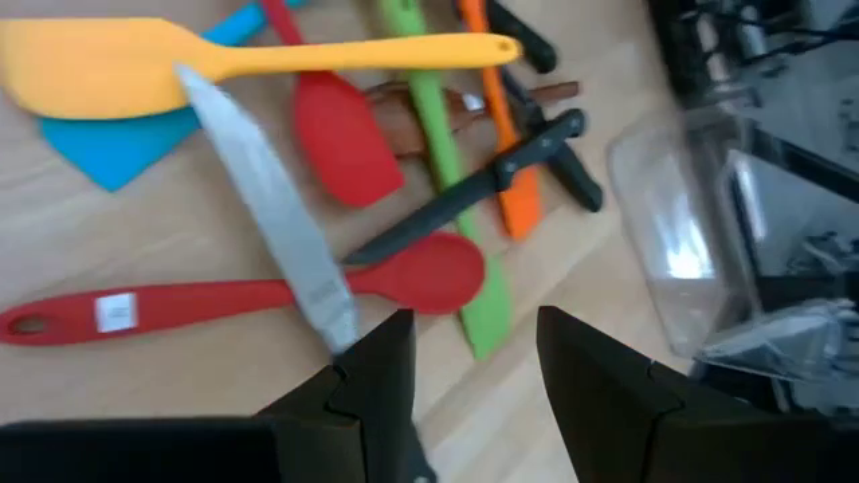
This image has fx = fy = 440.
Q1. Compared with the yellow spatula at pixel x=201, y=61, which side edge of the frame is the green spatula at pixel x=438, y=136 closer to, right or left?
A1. right

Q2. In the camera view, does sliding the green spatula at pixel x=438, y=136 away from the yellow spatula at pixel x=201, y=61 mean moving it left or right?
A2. right

